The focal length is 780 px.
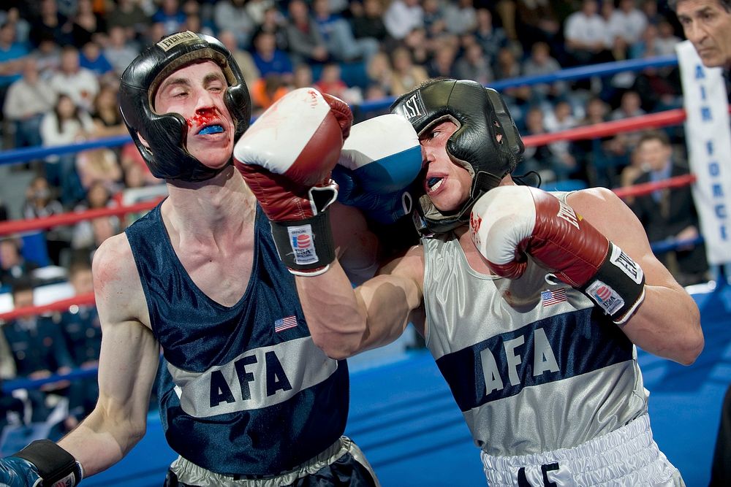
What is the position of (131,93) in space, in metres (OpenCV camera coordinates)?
(-0.53, -0.34, 1.77)

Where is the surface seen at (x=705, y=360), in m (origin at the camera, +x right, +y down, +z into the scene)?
(1.55, 0.53, 3.53)

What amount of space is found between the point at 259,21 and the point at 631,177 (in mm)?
4777

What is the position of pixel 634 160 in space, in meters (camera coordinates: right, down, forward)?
(1.97, -0.61, 5.68)

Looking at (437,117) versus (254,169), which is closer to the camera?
(254,169)

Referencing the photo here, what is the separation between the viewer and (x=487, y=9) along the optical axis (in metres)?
10.2

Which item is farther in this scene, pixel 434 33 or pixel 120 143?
pixel 434 33

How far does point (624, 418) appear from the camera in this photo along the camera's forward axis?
178 cm

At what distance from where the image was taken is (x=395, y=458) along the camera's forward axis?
3018 mm

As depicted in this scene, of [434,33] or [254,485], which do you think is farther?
[434,33]

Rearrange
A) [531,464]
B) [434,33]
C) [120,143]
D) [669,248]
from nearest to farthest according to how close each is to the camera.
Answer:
[531,464]
[120,143]
[669,248]
[434,33]

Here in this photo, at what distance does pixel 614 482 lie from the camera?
5.72 ft

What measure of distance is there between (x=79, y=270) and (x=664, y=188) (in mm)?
3673

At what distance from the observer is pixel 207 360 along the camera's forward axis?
1.81 meters

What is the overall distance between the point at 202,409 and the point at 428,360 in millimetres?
2200

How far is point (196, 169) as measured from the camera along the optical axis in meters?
1.76

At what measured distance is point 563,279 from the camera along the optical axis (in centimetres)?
163

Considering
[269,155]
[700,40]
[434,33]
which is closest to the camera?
[269,155]

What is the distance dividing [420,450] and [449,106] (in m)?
1.68

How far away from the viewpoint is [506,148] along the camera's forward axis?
1811mm

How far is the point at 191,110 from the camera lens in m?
1.78

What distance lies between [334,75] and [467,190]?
6345 millimetres

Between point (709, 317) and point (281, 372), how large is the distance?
9.88 feet
